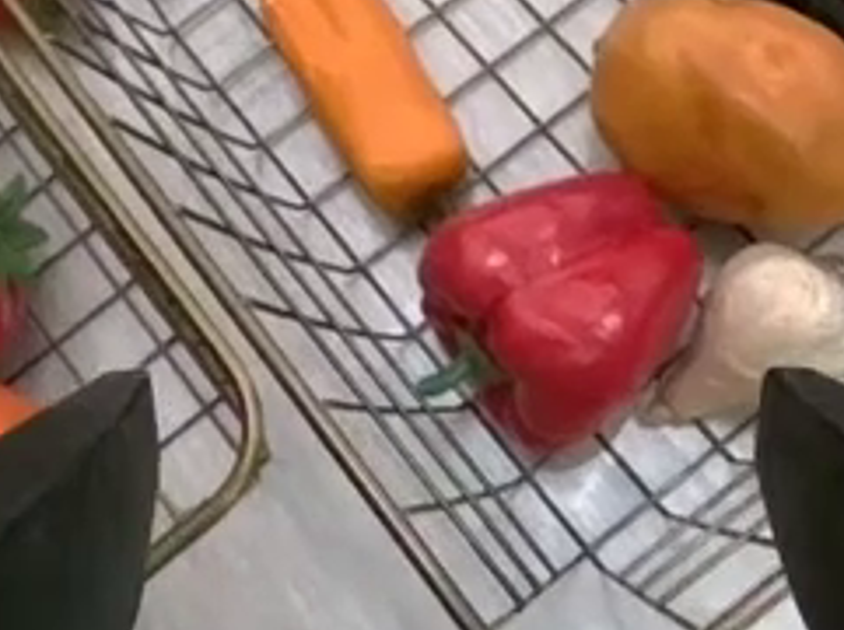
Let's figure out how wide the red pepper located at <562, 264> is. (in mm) 70 mm
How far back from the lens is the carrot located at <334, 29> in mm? 368 mm
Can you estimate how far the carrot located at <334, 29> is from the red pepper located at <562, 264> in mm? 113 mm
